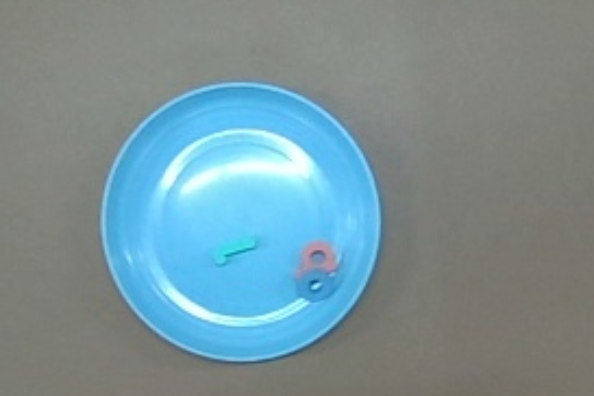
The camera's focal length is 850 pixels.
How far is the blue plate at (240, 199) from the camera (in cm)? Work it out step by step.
True size ≈ 19.7 cm
Opposite edges: (241, 83), (241, 360)
Size in the image = 360 - 83 = 277 px
Distance = focal length × true size / size in the image = 850 × 19.7 / 277 = 60.5 cm
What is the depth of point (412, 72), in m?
0.619
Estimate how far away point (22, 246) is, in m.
0.618
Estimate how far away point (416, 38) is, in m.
0.617
